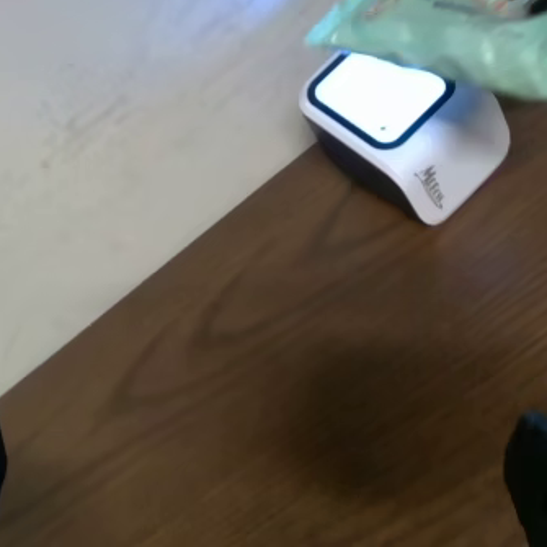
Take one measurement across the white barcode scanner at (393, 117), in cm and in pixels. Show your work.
Physical span ≈ 13.7 cm
Endpoints: (321, 71), (486, 177)
Span in the image = √((486 − 321)² + (177 − 71)²) = 196 px
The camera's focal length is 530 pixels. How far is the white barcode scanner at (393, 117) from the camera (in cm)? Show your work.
Depth = focal length × physical span ÷ span in the image = 530 × 13.7 ÷ 196 = 37.0 cm
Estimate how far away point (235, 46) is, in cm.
40.4
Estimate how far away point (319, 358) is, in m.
0.35
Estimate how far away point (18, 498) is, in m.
0.41
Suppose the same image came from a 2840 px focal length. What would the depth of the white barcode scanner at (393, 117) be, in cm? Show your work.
Depth = focal length × physical span ÷ span in the image = 2840 × 13.7 ÷ 196 = 198.5 cm
